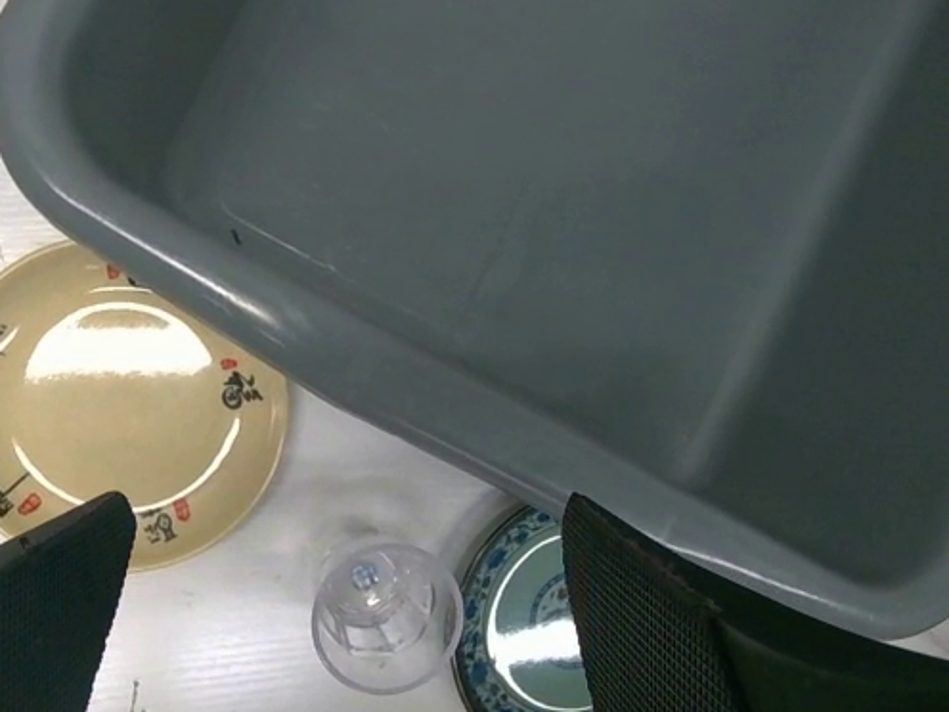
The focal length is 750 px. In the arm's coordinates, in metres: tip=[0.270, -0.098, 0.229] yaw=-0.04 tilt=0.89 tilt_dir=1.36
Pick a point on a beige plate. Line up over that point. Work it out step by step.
Beige plate: at (81, 387)
Going straight down, the gripper lands at: (273, 452)
Error right in the image ≈ -0.087 m
Error up in the image ≈ 0.030 m
Image right, in the arm's axes = (cos(yaw), sin(yaw)) = (cos(-0.04), sin(-0.04)) = (0.999, -0.040)
Image up, in the arm's axes = (-sin(yaw), cos(yaw)) = (0.040, 0.999)
Move = error right × image right + error up × image up = -0.087 × (0.999, -0.040) + 0.030 × (0.040, 0.999) = (-0.086, 0.033) m
Goal = tip + move = (0.270, -0.098) + (-0.086, 0.033) = (0.184, -0.065) m
Distance to move = √((-0.086)² + 0.033²) = 0.092 m
Lined up to begin with (within 0.02 m)? 0.092 ≥ 0.02, so no
